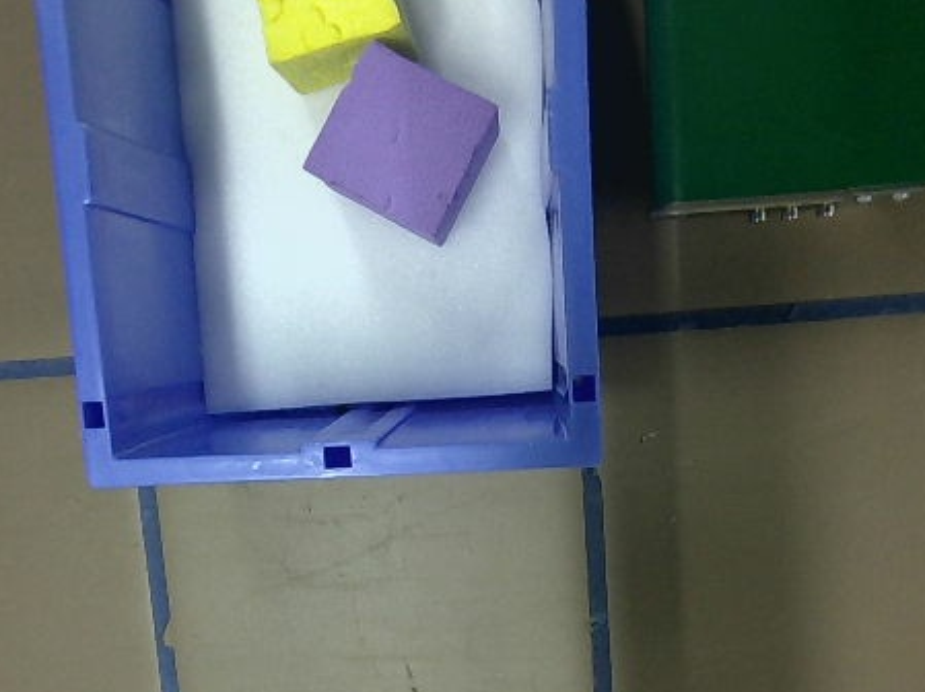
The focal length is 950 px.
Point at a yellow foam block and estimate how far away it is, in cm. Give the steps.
Position in the image: (324, 11)
Edges: (265, 32), (395, 2)
Apparent span = sqrt((395 - 265)^2 + (32 - 2)^2) = 133 px
True span ≈ 5.5 cm
Distance = focal length * true span / apparent span = 950 * 5.5 / 133 = 39.3 cm
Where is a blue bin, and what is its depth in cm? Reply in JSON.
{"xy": [104, 15], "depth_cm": 38.3}
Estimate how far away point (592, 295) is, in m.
0.346
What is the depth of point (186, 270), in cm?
44.9
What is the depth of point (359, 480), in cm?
50.4
